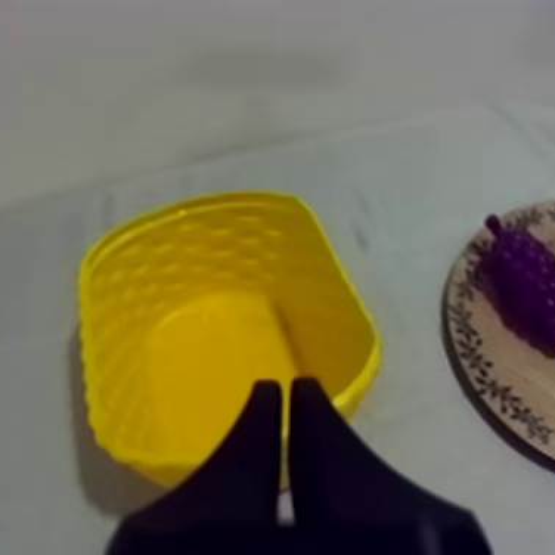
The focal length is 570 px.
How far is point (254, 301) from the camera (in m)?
0.53
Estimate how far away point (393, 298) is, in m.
0.52
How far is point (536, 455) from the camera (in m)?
0.40
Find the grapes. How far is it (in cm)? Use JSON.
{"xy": [532, 284], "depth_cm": 45.1}
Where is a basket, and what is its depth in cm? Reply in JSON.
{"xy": [217, 325], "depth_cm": 52.0}
